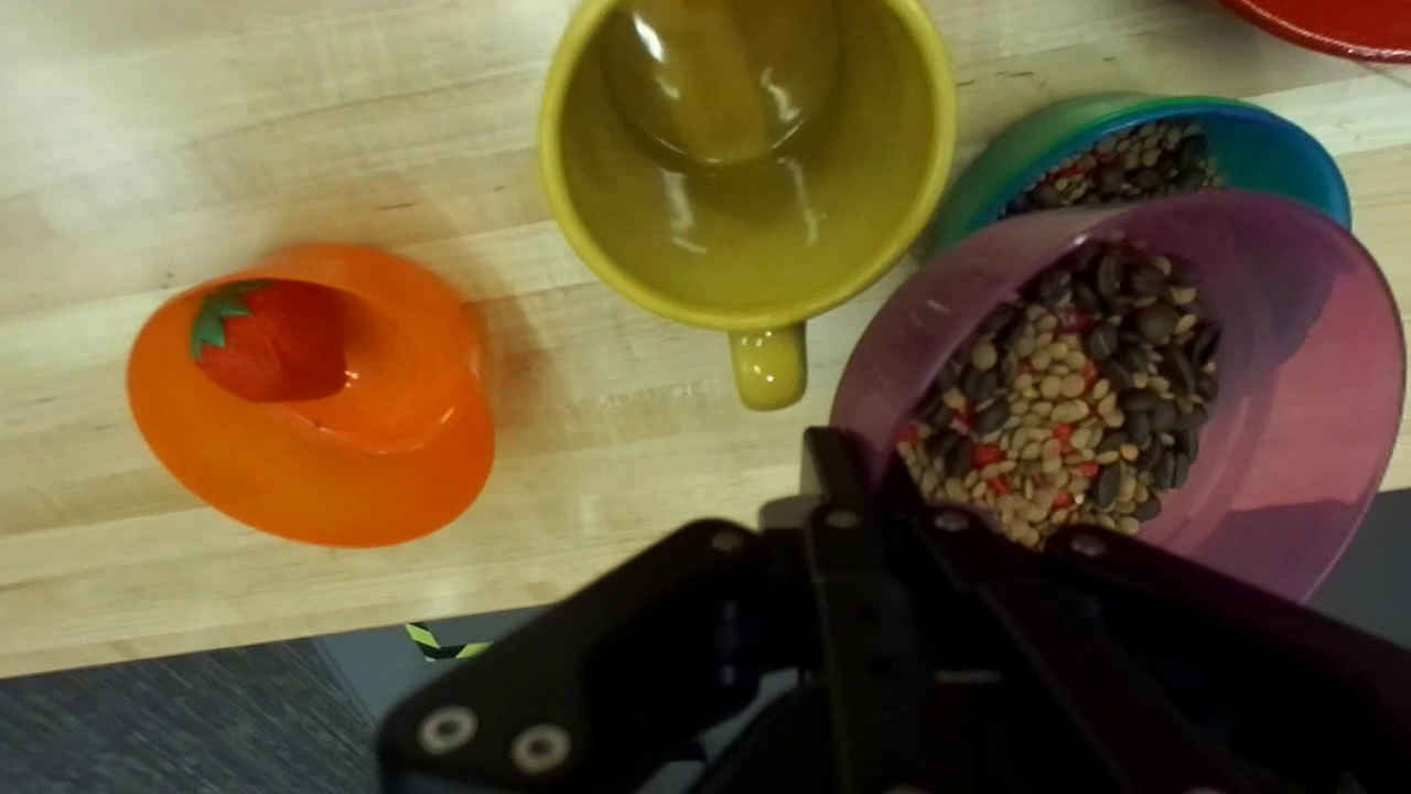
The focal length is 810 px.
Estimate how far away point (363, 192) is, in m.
0.276
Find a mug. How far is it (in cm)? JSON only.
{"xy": [746, 119], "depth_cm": 25.7}
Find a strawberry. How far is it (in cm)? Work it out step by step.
Position in the image: (267, 332)
Edges: (264, 280), (270, 400)
Size in the image = sqrt((270 - 264)**2 + (400 - 280)**2) = 120 px
Physical size ~ 4.0 cm
Distance from the camera = focal length * physical size / size in the image = 810 * 4.0 / 120 = 27.0 cm
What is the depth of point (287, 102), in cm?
25.8
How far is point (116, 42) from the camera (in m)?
0.245
